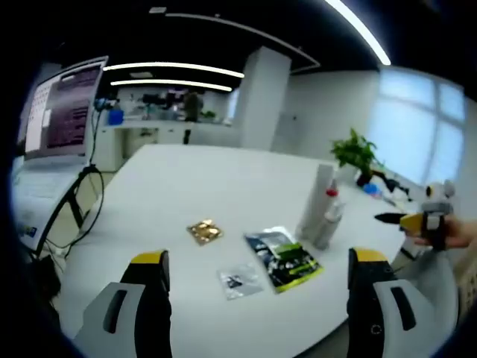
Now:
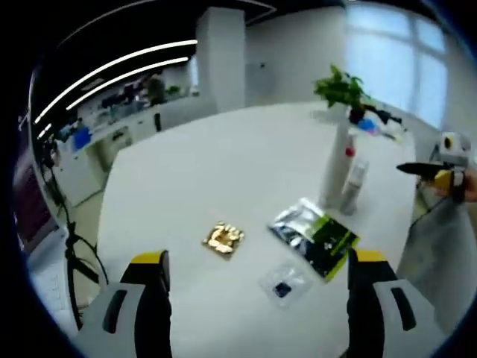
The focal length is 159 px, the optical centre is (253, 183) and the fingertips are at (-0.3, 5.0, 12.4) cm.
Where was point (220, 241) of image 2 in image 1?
[201, 231]
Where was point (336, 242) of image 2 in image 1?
[298, 265]
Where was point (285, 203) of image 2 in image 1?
[265, 225]
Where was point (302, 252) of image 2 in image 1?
[265, 262]
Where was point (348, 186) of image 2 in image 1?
[323, 222]
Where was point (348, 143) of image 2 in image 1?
[331, 185]
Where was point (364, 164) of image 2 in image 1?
[339, 203]
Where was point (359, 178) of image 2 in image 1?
[333, 215]
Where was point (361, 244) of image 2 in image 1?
[322, 274]
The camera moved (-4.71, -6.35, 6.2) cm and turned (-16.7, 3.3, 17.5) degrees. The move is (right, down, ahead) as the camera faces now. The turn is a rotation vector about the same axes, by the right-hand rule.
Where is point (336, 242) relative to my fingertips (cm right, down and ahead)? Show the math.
Match in image 1: (298, 265)
Lens distortion: noticeable, but triangulation still works here
Without the rotation = (298, 265) rotated by (16.7, -3.3, -17.5) degrees = (299, 199)
Shift in y = 199 - 242 = -43 px
Pixels from centre = 199 - 183 = 16 px
Depth = (focal length * move down - pixels from centre * move ahead) / shift = (159 * (-6.35) - 16 * 6.2) / (-43) = (-1009.65 - 99.2) / (-43) = -1108.85 / (-43) = 25.8 cm
Right of the camera ~ 15.8 cm
Down from the camera ~ 11.3 cm
Offset = (right, down, depth) - fingertips = (15.8, 11.3, 25.8) - (-0.3, 5.0, 12.4) = (16.1, 6.3, 13.4) cm
Would the fingertips close on that exact spot? no
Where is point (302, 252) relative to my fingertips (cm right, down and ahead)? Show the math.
Match in image 1: (265, 262)
Lens distortion: small
Without the rotation = (265, 262) rotated by (16.7, -3.3, -17.5) degrees = (270, 206)
Shift in y = 206 - 252 = -46 px
Pixels from centre = 206 - 183 = 23 px
Depth = (focal length * move down - pixels from centre * move ahead) / shift = (159 * (-6.35) - 23 * 6.2) / (-46) = (-1009.65 - 142.6) / (-46) = -1152.25 / (-46) = 25.0 cm
Right of the camera ~ 8.5 cm
Down from the camera ~ 12.1 cm
Offset = (right, down, depth) - fingertips = (8.5, 12.1, 25.0) - (-0.3, 5.0, 12.4) = (8.8, 7.1, 12.6) cm
Would the fingertips close on that exact spot? no
